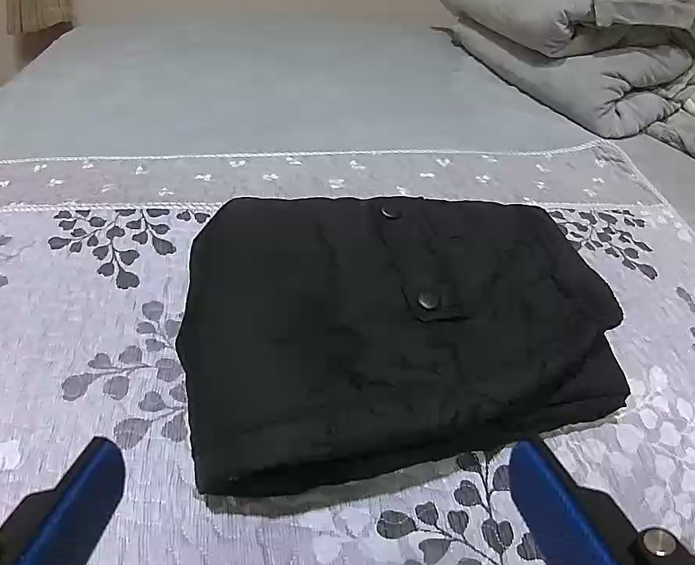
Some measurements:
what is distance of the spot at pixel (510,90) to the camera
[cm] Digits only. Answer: 102
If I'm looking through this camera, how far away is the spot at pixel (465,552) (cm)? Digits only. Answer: 26
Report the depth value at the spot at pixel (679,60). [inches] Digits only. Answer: 34
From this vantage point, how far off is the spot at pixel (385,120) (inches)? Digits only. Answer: 31
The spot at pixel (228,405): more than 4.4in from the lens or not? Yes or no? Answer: Yes
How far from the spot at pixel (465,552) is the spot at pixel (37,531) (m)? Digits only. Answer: 0.27
